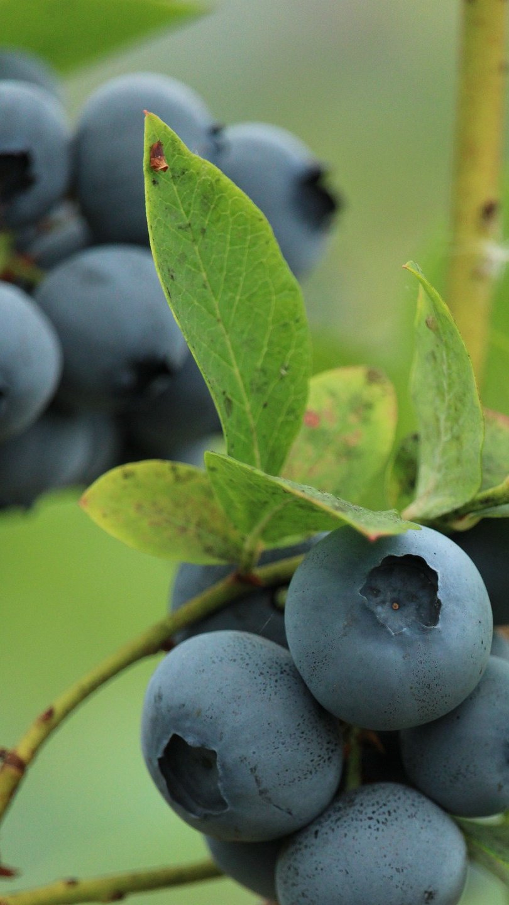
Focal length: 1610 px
Q: Estimate how far from the lens the point at column 205, row 618 is.
A: About 13.2 centimeters.
Q: Please tell me the depth of the blueberry at pixel column 239, row 738 as seen from the camera.
A: About 11.8 centimeters.
Q: Say how far the blueberry at pixel column 239, row 738 is from the leaf with dark spots at pixel column 229, row 298.
A: About 3.2 centimeters.
Q: Depth to the leaf with dark spots at pixel column 229, row 298, please.
A: About 12.0 centimeters.
Q: What's the z-distance of the point at column 246, row 376 from the camera?
A: About 12.2 centimeters.
Q: I need to know if the point at column 306, row 734 is closer than 9 centimeters to the camera.
A: No.
Q: depth from camera for the point at column 366, row 673
A: About 11.3 centimeters.
Q: Estimate the real-world distance between the point at column 306, row 734 and the point at column 366, row 673.
A: About 0.9 centimeters.
